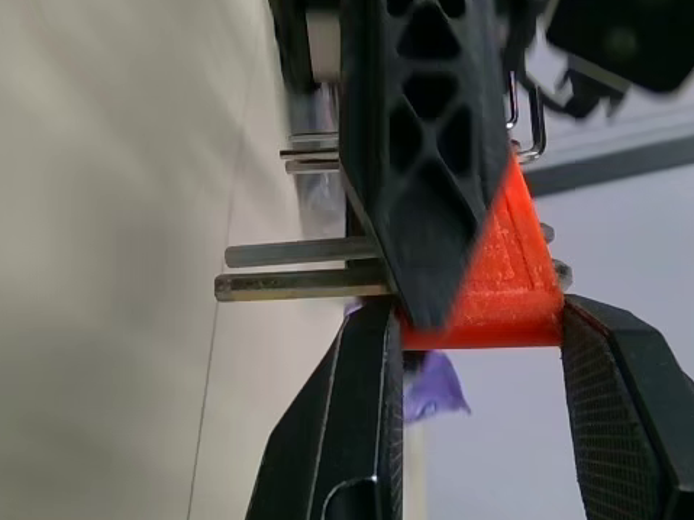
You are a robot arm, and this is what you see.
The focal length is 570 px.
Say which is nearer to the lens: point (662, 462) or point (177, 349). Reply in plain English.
That's point (662, 462).

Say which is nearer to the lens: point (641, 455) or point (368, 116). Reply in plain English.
That's point (641, 455).

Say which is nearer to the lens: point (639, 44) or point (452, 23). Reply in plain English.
That's point (452, 23).

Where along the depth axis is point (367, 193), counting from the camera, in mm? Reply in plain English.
About 89 mm from the camera.

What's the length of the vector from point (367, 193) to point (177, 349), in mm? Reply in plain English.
190 mm

